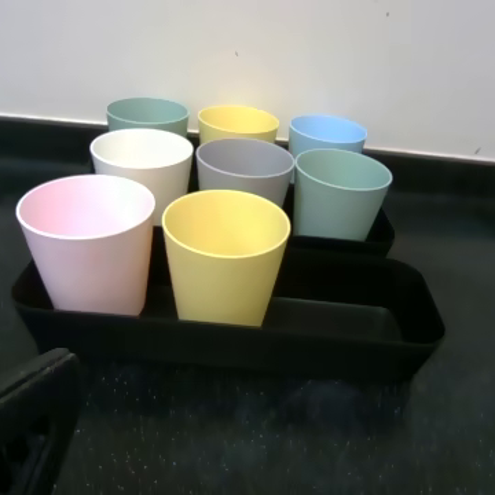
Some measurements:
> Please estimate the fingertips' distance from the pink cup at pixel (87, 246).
About 168 millimetres
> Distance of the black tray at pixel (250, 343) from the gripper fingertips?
About 163 millimetres
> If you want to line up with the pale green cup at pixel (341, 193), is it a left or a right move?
Right
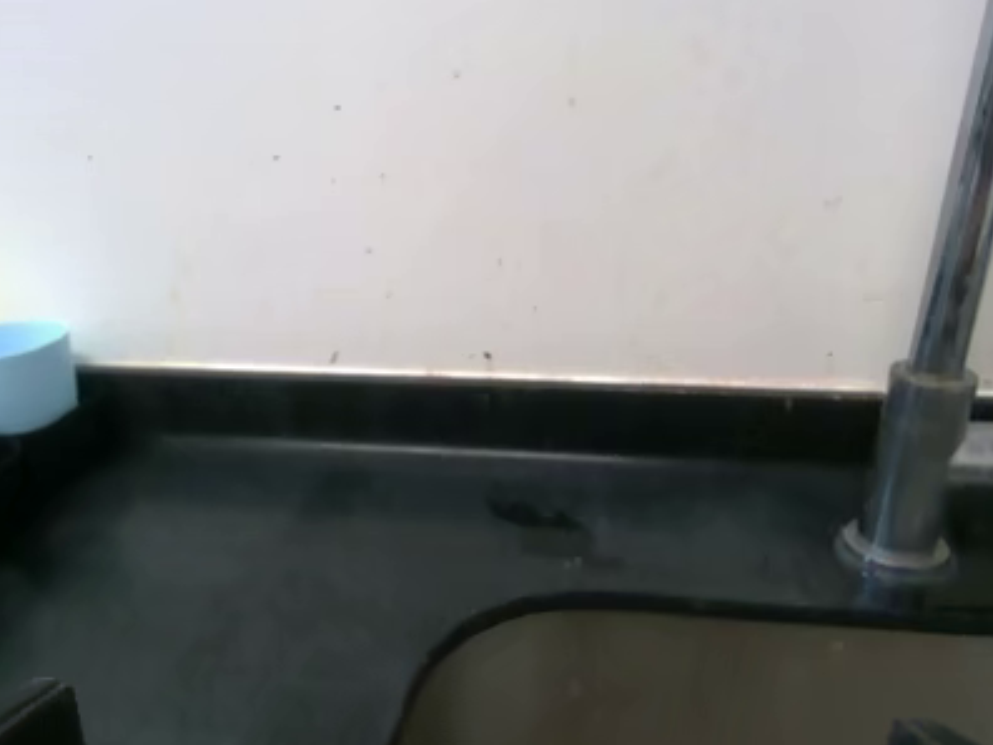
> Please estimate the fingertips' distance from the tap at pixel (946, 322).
About 344 millimetres
